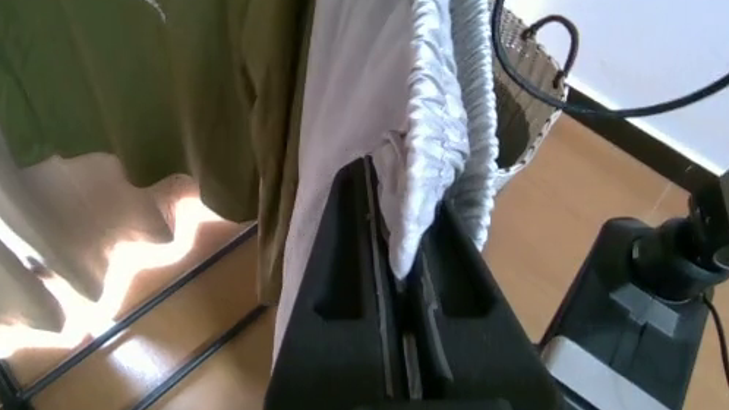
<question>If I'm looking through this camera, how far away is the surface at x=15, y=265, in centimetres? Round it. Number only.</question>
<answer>75</answer>
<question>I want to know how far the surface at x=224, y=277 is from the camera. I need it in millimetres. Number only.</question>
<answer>1050</answer>
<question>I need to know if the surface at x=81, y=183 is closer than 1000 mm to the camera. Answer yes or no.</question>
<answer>Yes.</answer>
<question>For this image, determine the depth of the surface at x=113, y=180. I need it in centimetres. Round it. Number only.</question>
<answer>83</answer>
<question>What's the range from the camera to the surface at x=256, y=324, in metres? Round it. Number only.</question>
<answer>1.01</answer>
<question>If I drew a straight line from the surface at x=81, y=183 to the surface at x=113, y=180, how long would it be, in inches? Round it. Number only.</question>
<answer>2</answer>
